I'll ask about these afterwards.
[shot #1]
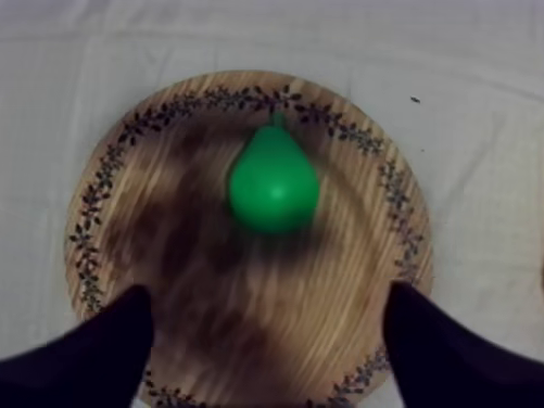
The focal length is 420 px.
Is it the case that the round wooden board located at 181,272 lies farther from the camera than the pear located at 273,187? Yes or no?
Yes.
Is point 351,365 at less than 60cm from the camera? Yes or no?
Yes.
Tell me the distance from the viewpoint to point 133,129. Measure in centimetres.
32.8
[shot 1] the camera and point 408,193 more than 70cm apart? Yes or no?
No.
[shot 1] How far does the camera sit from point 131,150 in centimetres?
32.9
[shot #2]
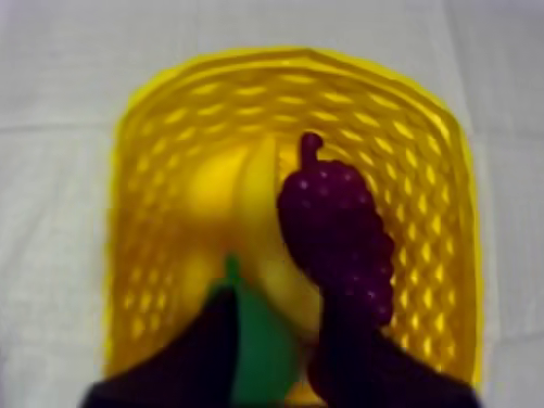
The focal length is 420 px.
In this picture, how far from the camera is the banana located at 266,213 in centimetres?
26.0
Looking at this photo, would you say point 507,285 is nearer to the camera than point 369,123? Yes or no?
No.
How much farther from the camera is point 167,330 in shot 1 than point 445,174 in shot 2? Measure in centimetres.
11.0
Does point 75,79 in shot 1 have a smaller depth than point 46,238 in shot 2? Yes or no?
No.
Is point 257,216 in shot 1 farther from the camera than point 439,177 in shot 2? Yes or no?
Yes.
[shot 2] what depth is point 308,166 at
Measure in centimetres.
26.1
